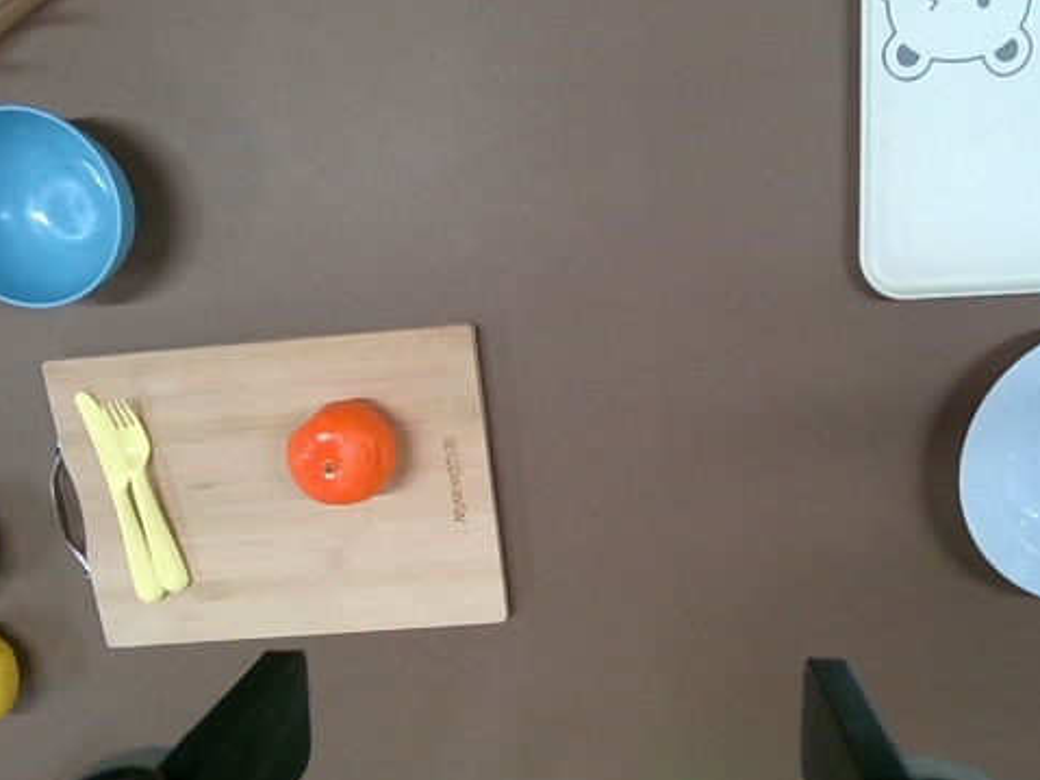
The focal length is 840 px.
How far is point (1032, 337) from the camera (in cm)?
63.2
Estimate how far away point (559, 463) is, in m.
0.66
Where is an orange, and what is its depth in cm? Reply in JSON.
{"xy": [339, 455], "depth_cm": 58.3}
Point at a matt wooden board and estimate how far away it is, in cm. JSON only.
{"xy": [283, 563], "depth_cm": 66.3}
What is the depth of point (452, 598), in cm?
66.7
